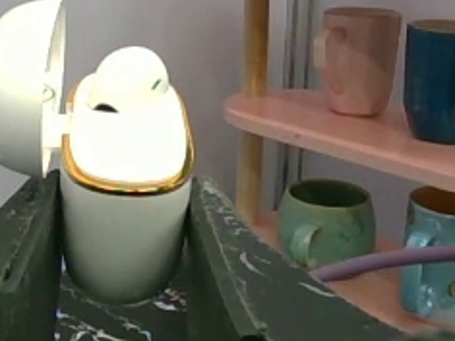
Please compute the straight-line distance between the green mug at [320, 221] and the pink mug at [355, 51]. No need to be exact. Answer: 7 inches.
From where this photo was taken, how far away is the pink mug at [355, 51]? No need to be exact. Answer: 31 inches.
